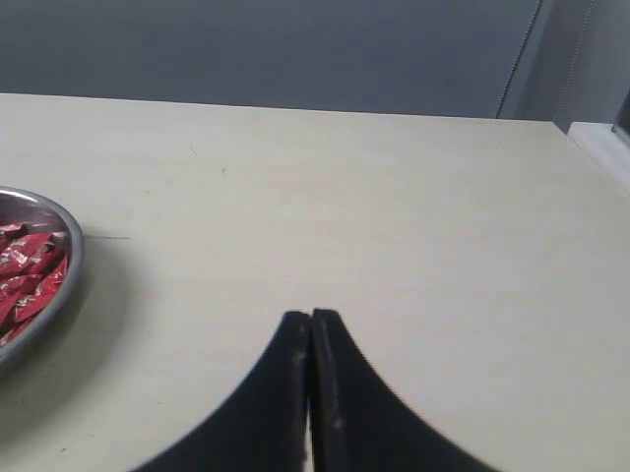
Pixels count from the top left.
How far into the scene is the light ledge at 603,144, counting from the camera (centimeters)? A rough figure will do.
~62 centimeters
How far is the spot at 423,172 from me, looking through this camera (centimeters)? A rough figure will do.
~55 centimeters
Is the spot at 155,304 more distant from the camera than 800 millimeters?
nope
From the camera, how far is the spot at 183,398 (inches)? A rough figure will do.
~12 inches
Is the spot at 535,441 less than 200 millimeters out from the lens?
nope
